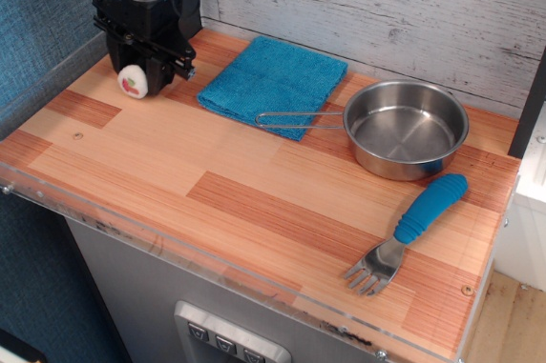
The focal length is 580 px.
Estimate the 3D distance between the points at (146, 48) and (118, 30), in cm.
2.8
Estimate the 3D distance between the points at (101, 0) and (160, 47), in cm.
7.0
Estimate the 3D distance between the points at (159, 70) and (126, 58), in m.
0.056
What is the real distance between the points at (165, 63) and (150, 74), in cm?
2.4
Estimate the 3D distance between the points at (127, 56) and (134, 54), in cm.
1.0
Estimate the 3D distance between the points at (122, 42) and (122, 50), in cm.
1.4
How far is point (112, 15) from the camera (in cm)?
48.8
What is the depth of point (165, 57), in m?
0.494
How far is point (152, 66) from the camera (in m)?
0.496
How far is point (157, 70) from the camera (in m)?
0.496
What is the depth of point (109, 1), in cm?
49.6
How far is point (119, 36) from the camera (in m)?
0.501
